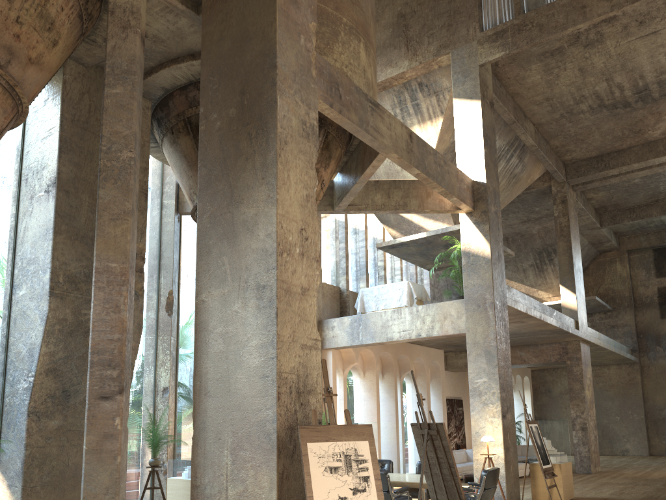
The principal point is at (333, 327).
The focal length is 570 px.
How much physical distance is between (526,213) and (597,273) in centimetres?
725

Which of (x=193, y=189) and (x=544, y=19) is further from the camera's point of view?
(x=544, y=19)

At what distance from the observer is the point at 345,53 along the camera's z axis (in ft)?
27.1

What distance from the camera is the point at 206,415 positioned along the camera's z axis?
5.34 metres

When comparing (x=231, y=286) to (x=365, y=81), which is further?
(x=365, y=81)

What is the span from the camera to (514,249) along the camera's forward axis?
76.5ft

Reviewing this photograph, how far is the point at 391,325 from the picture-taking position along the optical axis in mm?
12738

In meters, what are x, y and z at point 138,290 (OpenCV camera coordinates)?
(-2.73, -0.51, 8.00)

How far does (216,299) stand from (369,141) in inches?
170

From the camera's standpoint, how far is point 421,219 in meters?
14.9

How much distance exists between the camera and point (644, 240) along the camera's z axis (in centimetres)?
2450

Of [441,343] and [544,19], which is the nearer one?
[544,19]

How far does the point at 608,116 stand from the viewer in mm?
14973

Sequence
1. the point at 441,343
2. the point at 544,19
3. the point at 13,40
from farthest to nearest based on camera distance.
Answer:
1. the point at 441,343
2. the point at 544,19
3. the point at 13,40

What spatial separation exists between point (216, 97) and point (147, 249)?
40.4 m

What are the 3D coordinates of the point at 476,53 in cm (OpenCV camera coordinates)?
(298, -569, 1187)

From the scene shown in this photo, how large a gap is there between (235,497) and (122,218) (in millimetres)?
2847

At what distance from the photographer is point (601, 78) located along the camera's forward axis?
43.7 ft

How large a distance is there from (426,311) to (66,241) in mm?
7413

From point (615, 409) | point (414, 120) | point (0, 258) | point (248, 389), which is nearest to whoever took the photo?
point (248, 389)

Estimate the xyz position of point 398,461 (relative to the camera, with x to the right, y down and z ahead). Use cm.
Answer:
(179, 367, 1568)

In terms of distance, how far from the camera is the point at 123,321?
536cm

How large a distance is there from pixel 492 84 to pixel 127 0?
30.6 ft
